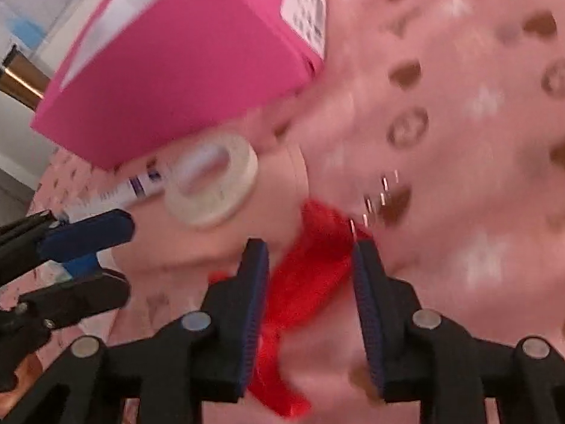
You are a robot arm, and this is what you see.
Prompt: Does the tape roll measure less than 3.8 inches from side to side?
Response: Yes

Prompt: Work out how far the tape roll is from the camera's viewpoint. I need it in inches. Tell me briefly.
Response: The tape roll is at a depth of 7.3 inches.

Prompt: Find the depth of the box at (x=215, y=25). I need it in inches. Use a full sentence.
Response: By my estimate, the box at (x=215, y=25) is 7.7 inches from the camera.

